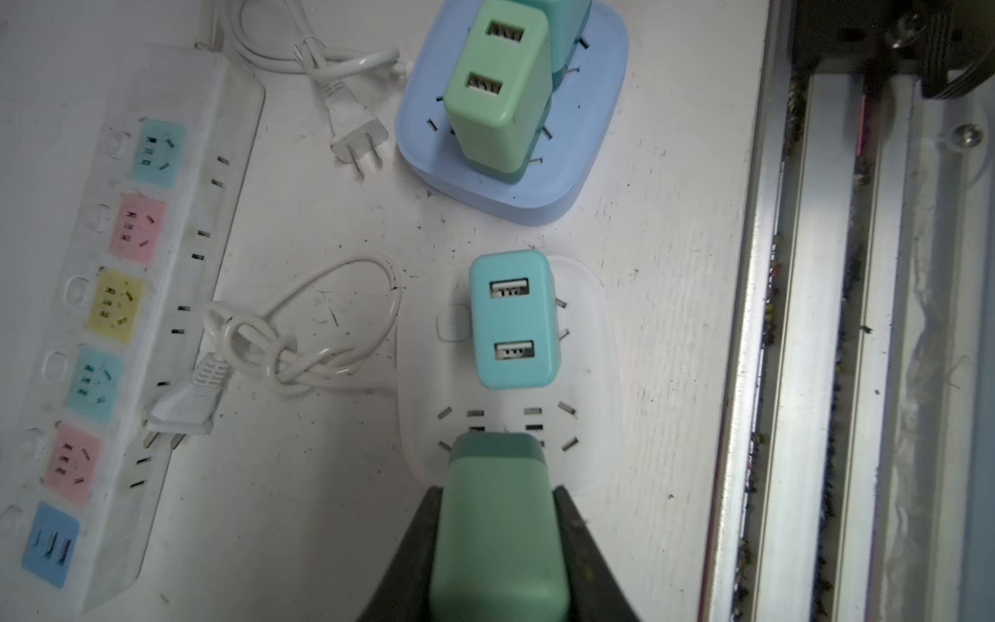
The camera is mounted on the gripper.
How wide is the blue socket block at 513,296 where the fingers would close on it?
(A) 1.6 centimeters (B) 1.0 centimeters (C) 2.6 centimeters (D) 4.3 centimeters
C
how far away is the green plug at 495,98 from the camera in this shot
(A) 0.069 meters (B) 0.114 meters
B
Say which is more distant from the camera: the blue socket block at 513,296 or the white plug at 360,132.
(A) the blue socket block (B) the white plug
B
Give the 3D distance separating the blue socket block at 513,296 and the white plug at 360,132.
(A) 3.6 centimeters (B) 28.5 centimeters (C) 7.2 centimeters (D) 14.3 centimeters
D
